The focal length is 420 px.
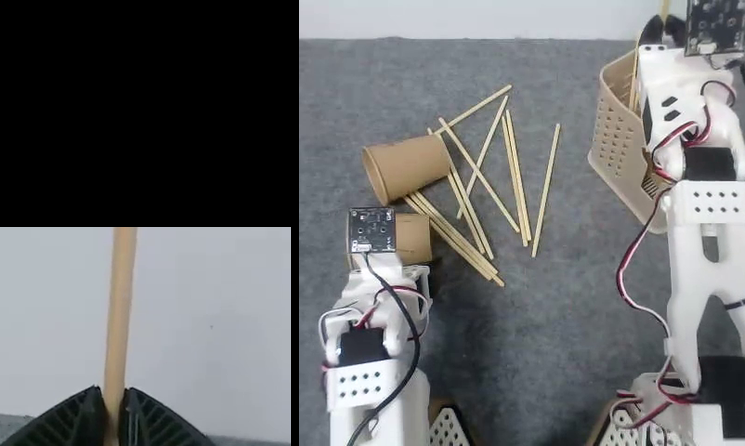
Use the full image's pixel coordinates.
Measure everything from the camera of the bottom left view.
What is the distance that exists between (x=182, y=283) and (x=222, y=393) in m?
0.13

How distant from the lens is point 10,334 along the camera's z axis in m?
0.39

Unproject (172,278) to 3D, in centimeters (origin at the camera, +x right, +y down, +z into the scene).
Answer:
(2.2, -4.7, 34.7)

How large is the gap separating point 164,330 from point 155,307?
26 mm

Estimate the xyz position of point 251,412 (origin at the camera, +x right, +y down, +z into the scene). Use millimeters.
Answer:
(105, 75, 429)

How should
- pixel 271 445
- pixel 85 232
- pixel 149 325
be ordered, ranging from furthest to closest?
pixel 271 445, pixel 149 325, pixel 85 232

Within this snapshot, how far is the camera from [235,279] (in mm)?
346

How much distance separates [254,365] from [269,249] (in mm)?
116

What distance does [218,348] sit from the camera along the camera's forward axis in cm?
38.7

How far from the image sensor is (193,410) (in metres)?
0.43

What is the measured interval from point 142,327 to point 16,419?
156mm

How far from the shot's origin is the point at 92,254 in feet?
1.11

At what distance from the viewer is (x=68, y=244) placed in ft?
1.09

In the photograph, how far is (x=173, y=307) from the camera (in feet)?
1.19

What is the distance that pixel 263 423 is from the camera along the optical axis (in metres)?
0.44

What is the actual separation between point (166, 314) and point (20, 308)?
0.13 metres

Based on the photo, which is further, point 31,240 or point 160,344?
point 160,344

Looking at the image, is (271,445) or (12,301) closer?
(12,301)

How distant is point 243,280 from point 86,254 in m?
0.13

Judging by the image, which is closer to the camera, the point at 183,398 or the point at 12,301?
the point at 12,301

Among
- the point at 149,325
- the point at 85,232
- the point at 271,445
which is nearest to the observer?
the point at 85,232

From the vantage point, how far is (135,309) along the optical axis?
366 millimetres

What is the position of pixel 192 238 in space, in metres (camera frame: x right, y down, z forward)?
(0.036, -0.075, 0.326)
